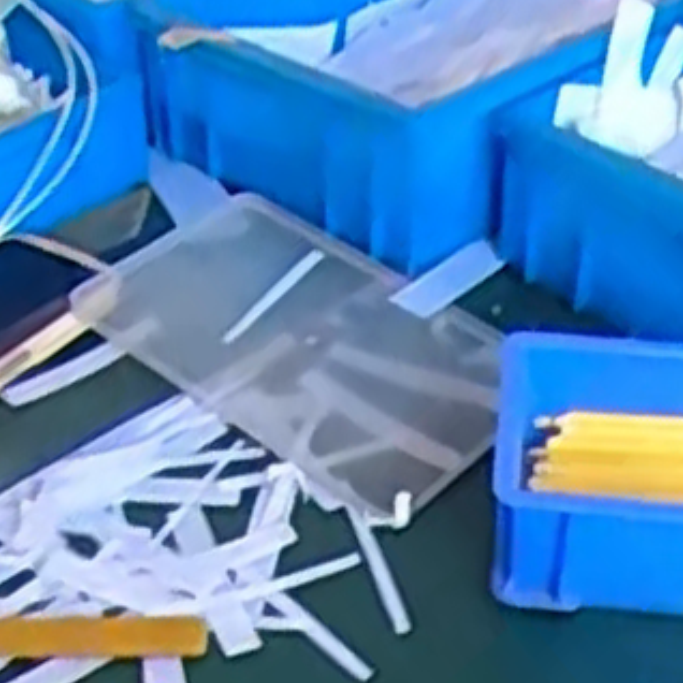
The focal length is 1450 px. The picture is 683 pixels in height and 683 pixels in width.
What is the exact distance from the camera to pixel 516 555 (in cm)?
50.2

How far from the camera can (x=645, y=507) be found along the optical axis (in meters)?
0.49

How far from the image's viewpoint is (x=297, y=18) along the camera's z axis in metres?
0.82

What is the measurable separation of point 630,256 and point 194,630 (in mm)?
267

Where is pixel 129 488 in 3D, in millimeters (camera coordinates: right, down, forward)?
(-84, 58, 565)

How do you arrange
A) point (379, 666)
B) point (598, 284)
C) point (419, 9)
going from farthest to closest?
1. point (419, 9)
2. point (598, 284)
3. point (379, 666)

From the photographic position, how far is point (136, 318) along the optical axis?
637 mm

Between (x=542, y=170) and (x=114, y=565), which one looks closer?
(x=114, y=565)

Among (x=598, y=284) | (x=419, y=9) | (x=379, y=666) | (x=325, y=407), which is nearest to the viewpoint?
(x=379, y=666)

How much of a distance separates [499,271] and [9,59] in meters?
0.29

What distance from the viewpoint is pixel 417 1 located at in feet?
2.79

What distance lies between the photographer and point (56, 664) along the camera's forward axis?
0.49 meters

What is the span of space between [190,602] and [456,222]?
0.810 feet

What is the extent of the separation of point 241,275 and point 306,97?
0.326 feet

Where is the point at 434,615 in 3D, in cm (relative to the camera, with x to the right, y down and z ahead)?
(3.3, 9.7, 51.6)

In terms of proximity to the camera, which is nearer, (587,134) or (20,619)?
(20,619)

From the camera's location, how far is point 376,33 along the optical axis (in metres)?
0.84

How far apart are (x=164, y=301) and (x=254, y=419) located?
83mm

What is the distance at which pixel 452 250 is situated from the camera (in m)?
0.69

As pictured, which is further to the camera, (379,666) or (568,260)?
(568,260)

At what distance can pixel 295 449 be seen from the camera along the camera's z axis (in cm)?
57.9

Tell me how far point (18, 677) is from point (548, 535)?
18.7cm

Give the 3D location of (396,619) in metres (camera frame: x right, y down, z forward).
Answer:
(0.019, 0.098, 0.512)
